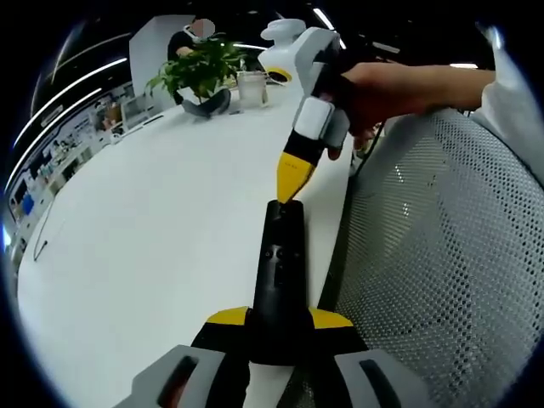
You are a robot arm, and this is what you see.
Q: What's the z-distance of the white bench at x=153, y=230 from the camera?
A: Estimated at 18.2 centimeters.
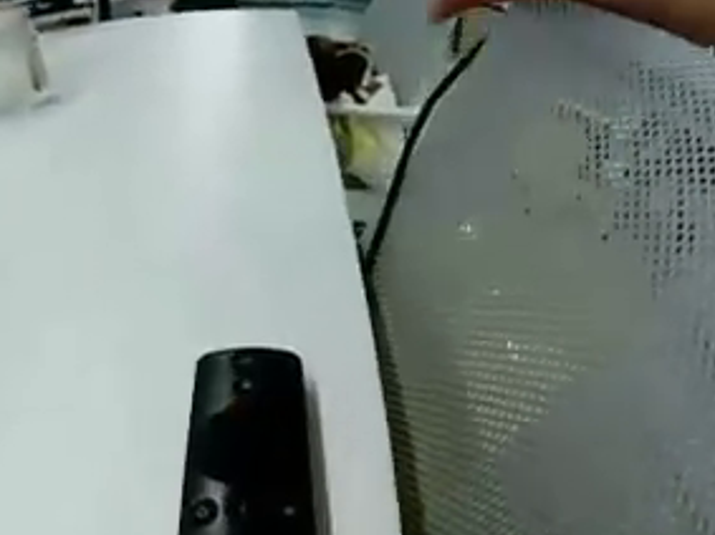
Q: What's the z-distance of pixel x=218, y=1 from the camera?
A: Estimated at 555.8 centimeters.
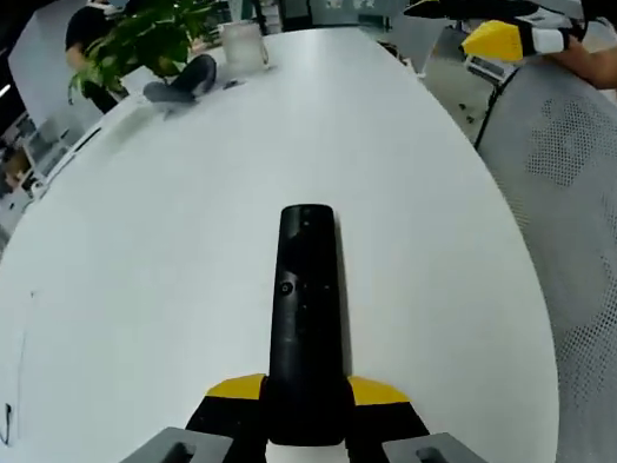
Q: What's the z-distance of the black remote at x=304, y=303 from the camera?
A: Estimated at 11.9 centimeters.
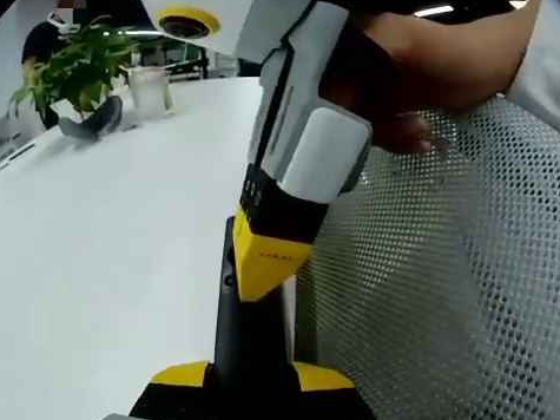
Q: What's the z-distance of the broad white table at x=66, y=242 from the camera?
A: Estimated at 18.5 centimeters.
